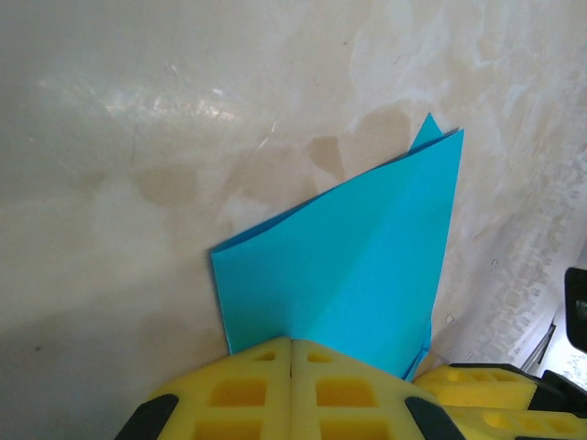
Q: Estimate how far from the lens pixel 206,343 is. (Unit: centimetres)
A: It's about 7.4 centimetres away.
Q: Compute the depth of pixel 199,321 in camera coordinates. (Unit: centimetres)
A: Approximately 7.1 centimetres.
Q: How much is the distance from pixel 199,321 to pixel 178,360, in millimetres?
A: It's about 9 millimetres.
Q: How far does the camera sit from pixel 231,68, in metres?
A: The camera is 0.059 metres from pixel 231,68.
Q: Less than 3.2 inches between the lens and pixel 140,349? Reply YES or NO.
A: YES
